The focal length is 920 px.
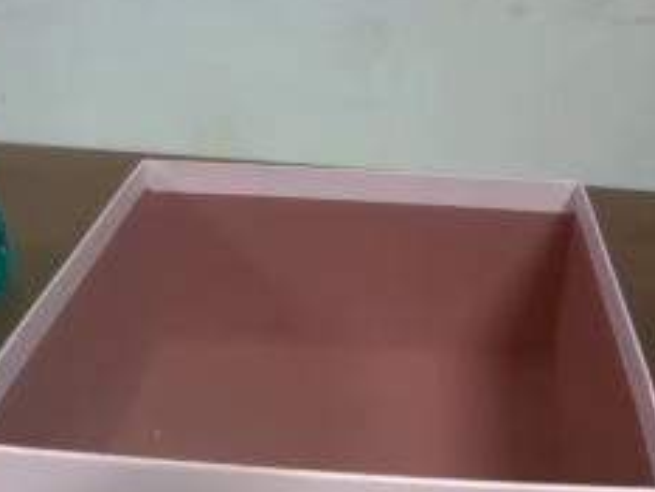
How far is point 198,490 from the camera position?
24.0 centimetres

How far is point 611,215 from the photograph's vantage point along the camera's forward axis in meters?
0.578

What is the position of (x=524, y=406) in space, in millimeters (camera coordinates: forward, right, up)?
(401, 88, -71)

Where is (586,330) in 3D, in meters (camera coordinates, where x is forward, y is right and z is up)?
(0.349, 0.100, -0.033)

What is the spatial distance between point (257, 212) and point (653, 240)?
26.7cm

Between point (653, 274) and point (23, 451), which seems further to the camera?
point (653, 274)

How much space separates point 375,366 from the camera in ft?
1.404

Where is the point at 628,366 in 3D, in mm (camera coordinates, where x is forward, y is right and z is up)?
(276, 92, -37)

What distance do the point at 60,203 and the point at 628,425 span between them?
1.380 feet

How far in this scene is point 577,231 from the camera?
1.232 ft

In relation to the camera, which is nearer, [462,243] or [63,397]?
[63,397]

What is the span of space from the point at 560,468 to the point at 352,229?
0.135 metres

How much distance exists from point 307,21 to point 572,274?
29.0 cm

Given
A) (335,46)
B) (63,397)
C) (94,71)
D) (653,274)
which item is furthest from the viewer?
(94,71)

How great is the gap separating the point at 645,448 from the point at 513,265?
16.9cm

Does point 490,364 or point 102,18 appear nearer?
point 490,364

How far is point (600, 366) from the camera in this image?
0.313 meters

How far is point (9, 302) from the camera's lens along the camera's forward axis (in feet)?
1.581

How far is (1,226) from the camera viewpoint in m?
0.494

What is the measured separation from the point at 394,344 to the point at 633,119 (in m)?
0.261

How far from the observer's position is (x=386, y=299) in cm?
42.6

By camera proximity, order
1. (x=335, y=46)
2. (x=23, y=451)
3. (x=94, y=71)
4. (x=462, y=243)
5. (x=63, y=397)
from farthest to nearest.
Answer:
(x=94, y=71) > (x=335, y=46) > (x=462, y=243) > (x=63, y=397) > (x=23, y=451)

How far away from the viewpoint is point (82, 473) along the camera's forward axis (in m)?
0.244
